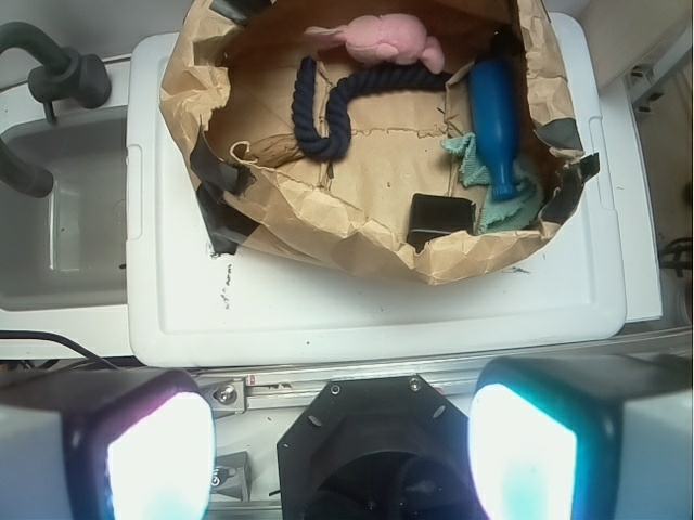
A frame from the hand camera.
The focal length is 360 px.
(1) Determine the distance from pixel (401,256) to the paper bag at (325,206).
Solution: Roughly 4.6 cm
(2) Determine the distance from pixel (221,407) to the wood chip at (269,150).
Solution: Roughly 21.0 cm
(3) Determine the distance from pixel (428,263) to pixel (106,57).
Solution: Roughly 35.0 cm
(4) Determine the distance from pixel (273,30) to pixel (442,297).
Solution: Roughly 25.7 cm
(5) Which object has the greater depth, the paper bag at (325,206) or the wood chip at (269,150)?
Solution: The wood chip
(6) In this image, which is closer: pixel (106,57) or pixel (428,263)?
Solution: Pixel (428,263)
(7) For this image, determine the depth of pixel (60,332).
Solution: Roughly 29.9 cm
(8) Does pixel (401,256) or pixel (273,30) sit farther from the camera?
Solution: Pixel (273,30)
